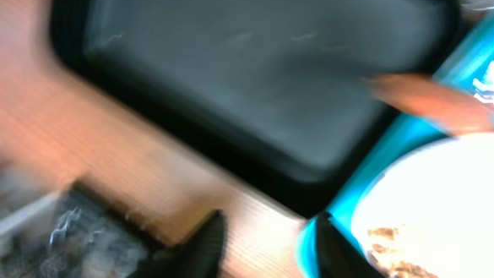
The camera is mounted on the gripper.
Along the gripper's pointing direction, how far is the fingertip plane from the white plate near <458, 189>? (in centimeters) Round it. 10 cm.
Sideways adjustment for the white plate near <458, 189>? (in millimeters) Estimate: 145 mm to the right.
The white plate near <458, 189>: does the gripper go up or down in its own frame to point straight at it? It's down in the gripper's frame.
